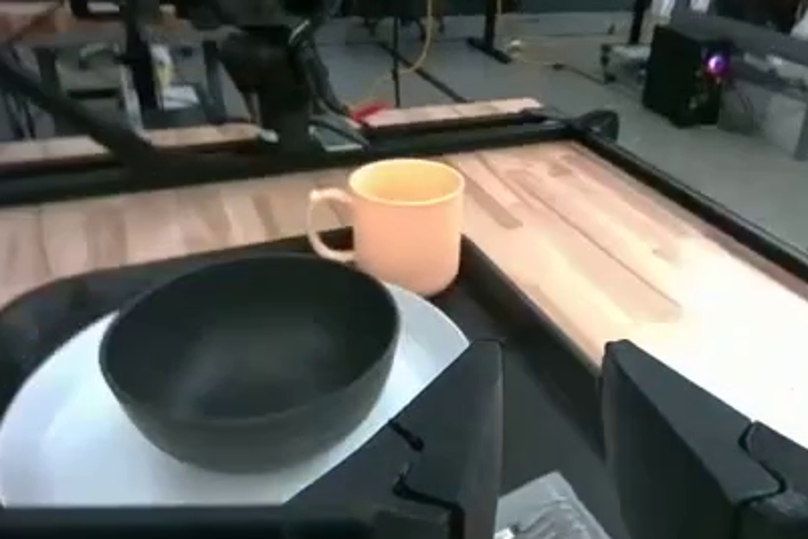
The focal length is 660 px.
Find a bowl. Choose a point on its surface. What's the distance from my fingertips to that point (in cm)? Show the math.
Where the fingertips would meet: pixel (567, 376), depth ~ 10.9 cm
Bowl: pixel (249, 350), depth ~ 40.0 cm
Ahead = object depth - fingertip depth = 40.0 - 10.9 = 29.1 cm
Right of the fingertips ~ -16.5 cm
Down from the fingertips ~ 3.4 cm
Distance = sqrt(ahead**2 + right**2 + down**2) = sqrt(29.1**2 + (-16.5)**2 + 3.4**2) = 33.6 cm
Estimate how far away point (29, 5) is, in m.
1.42
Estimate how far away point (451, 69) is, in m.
4.27
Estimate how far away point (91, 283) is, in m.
0.49
